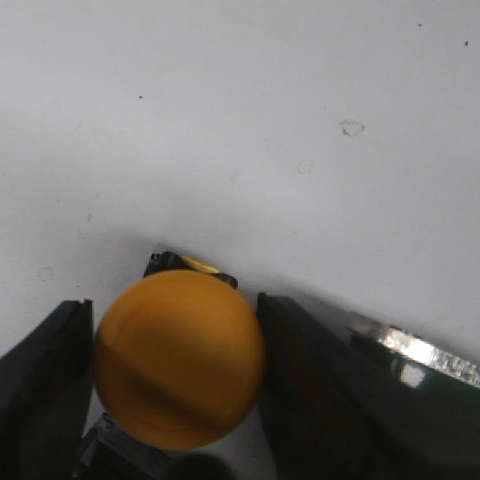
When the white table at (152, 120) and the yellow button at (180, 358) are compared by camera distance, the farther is the white table.
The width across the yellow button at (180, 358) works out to 3.8 centimetres.
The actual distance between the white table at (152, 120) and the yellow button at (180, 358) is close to 10.3 centimetres.
